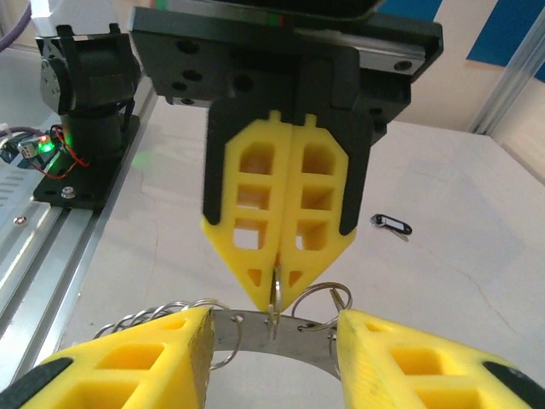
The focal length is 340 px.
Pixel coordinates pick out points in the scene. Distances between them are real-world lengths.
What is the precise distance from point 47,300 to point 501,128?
35.28 inches

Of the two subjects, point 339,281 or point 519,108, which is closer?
point 339,281

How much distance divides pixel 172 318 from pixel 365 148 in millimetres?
76

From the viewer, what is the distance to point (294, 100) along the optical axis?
0.342 feet

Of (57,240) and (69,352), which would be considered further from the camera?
(57,240)

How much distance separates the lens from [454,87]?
2.403 ft

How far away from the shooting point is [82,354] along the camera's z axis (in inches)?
2.60

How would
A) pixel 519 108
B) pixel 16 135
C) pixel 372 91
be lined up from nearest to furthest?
pixel 372 91 → pixel 16 135 → pixel 519 108

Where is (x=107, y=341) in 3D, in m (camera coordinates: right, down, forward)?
(-0.035, 0.029, 0.071)

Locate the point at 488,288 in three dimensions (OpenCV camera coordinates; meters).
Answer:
(0.250, 0.096, 0.381)

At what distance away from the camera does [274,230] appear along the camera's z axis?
0.350 feet

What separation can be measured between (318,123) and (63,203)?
33.5 cm

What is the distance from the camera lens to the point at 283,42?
101 millimetres

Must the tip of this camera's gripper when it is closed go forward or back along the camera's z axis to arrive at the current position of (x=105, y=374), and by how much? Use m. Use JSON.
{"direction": "back", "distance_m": 0.034}

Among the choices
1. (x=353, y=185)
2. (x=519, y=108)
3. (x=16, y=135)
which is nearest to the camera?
(x=353, y=185)

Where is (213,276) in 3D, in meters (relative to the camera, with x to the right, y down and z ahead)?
(-0.055, 0.069, 0.320)

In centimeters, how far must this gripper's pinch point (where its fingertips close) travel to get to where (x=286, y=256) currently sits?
2.3

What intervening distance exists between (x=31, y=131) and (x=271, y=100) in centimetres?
45.0

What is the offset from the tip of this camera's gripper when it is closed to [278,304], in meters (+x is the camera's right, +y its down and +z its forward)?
(0.001, -0.001, 0.015)

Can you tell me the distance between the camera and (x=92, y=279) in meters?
0.293

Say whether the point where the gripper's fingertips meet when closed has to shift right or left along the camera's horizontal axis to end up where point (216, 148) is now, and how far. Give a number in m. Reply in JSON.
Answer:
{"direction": "left", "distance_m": 0.018}

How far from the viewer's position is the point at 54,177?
36.4 centimetres

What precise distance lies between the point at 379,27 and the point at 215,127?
0.207 feet

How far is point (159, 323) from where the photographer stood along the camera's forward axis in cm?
8.0

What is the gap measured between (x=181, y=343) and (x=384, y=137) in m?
0.624

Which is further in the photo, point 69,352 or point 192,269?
point 192,269

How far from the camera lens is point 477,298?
365mm
